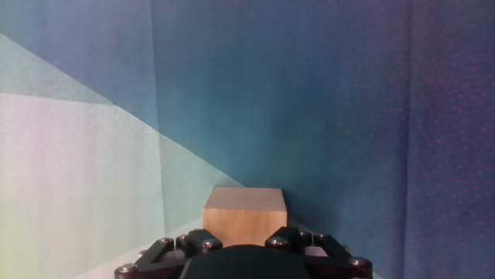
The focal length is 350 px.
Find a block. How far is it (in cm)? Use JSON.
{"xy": [244, 211], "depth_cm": 23.4}
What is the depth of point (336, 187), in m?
0.291
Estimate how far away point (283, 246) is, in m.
0.133
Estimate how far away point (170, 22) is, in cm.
27.9
